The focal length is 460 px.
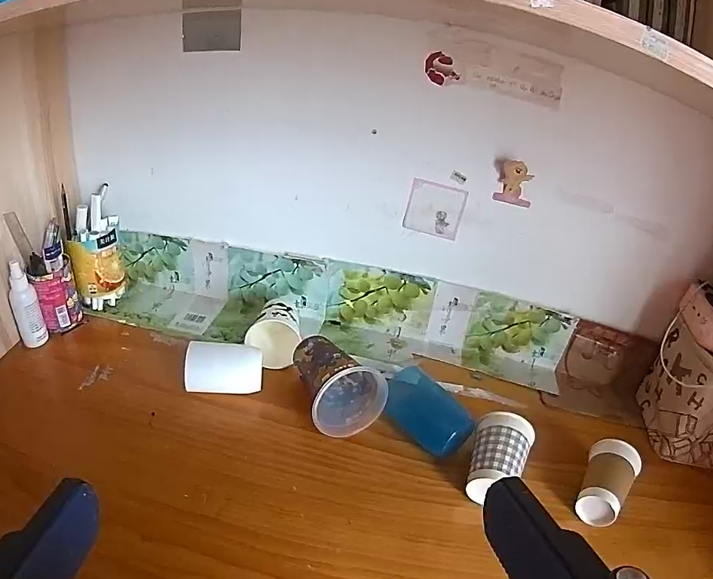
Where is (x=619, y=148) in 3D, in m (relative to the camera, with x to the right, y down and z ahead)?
(0.340, -0.188, 0.507)

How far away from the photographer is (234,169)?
611 millimetres

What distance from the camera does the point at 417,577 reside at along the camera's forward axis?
1.214ft

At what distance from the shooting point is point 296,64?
0.530m

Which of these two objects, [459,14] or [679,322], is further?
[679,322]

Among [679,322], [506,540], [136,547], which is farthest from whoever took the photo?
[679,322]

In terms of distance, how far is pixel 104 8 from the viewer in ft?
1.648

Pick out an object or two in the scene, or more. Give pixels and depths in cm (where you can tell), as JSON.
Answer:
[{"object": "wooden desk", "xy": [286, 562], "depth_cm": 36.6}, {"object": "blue cup", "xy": [426, 409], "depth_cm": 50.0}, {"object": "checked paper cup", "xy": [497, 454], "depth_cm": 44.7}, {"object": "cream printed cup", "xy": [272, 335], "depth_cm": 57.6}, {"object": "clear patterned cup", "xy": [340, 386]}, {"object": "brown paper cup", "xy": [607, 479], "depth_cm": 43.0}]

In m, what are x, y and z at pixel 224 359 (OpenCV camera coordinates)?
(-0.154, 0.081, 0.521)

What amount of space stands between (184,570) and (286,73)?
0.567 m

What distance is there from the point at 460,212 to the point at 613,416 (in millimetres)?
376

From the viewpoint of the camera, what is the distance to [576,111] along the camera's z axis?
0.498 meters

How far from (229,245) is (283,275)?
0.302 feet

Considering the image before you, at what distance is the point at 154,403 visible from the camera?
0.509 metres

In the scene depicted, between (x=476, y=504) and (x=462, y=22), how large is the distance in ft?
1.782

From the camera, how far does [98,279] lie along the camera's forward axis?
617 mm

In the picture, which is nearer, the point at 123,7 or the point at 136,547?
the point at 136,547

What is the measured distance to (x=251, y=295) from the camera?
704 millimetres
